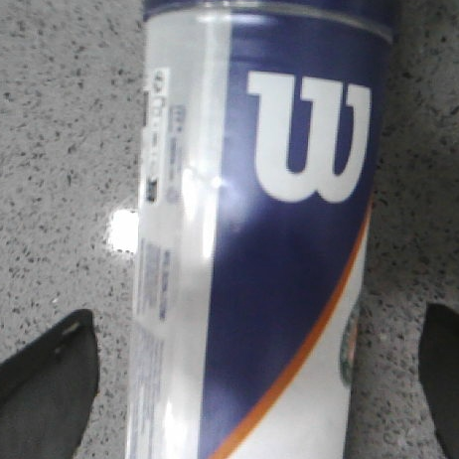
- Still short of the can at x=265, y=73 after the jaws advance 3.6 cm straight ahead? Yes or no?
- No
